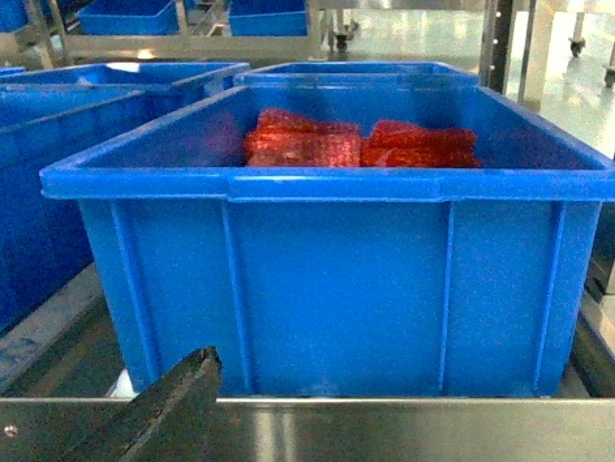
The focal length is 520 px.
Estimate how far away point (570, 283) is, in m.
0.331
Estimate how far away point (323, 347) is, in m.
0.352
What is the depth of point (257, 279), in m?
0.328
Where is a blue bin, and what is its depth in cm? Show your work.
Pixel: (351, 282)
Endpoints: (90, 240), (592, 240)
Apparent size = 592 − 90 = 502 px
Physical size ≈ 31.0 cm
Distance = focal length × physical size / apparent size = 520 × 31.0 / 502 = 32.1 cm
